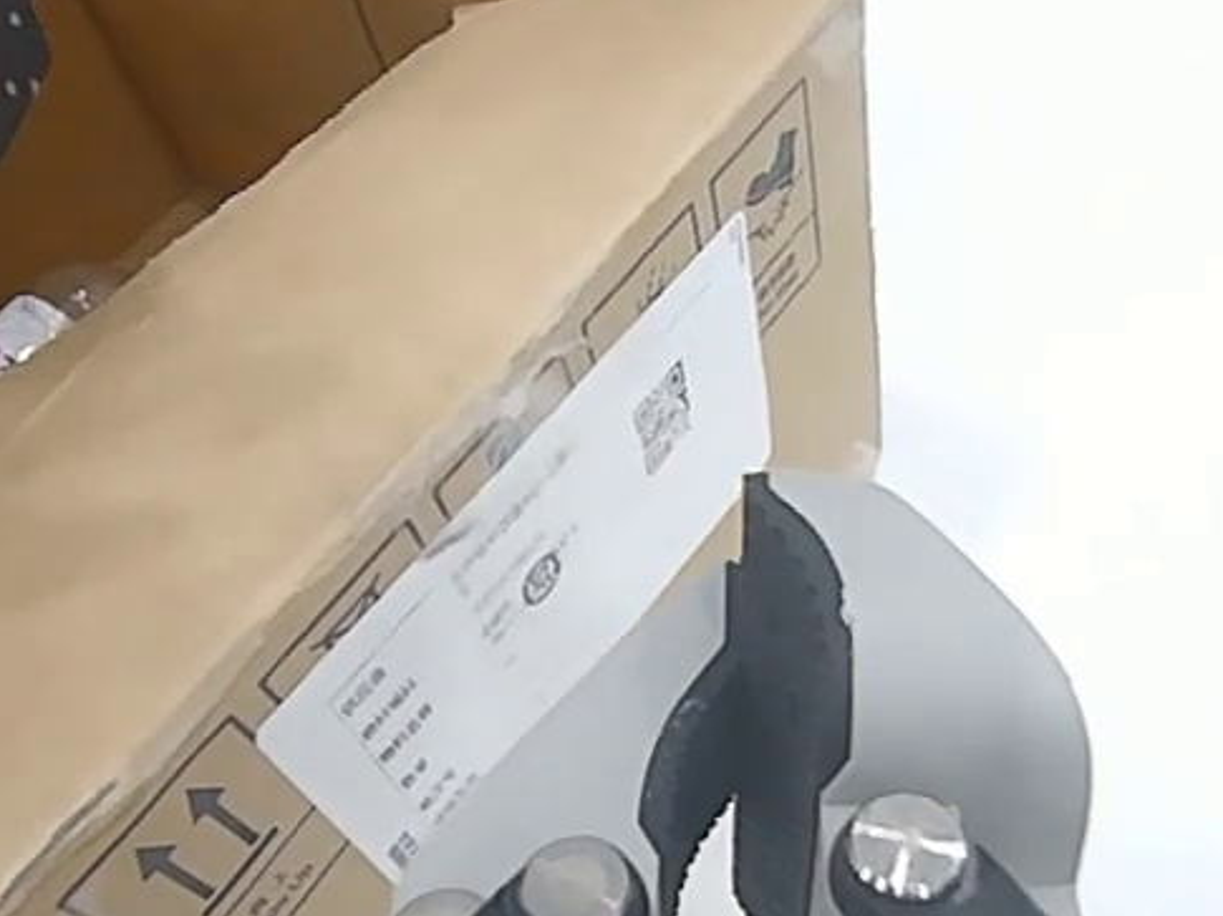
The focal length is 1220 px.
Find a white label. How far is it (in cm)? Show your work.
Position in the image: (561, 556)
Endpoints: (321, 808), (757, 339)
Size in the image = √((757 - 321)² + (808 - 339)²) = 640 px
Actual size ≈ 12.3 cm
Distance = focal length · actual size / size in the image = 1220 · 12.3 / 640 = 23.4 cm
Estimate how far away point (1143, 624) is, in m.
0.327
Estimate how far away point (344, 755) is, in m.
0.198
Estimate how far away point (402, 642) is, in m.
0.198
